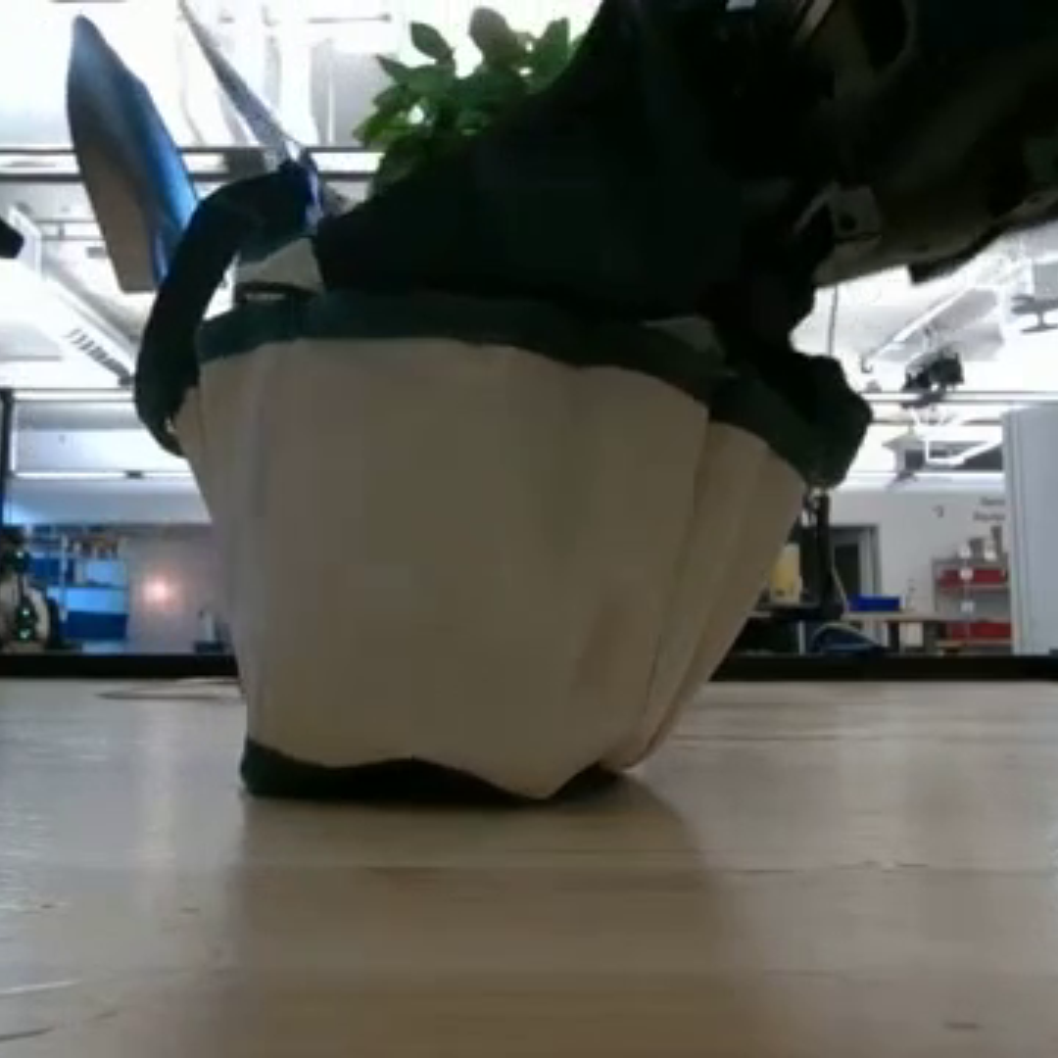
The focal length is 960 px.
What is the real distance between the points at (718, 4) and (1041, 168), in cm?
7.6
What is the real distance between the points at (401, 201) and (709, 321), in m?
0.11
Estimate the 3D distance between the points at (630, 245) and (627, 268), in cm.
0.4
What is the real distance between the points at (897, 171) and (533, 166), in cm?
6.6
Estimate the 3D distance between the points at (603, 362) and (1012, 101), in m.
0.10
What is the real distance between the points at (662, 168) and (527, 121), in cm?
2.7
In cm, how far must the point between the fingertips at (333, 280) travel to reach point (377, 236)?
1.9
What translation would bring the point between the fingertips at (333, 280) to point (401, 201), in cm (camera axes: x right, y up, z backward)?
1.5, 1.1, 1.6
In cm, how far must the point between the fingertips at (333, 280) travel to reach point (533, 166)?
4.8
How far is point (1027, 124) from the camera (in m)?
0.19
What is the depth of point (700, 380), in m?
0.26
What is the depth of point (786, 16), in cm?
14.9
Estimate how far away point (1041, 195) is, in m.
0.19
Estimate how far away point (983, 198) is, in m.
0.20
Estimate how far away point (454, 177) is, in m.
0.18
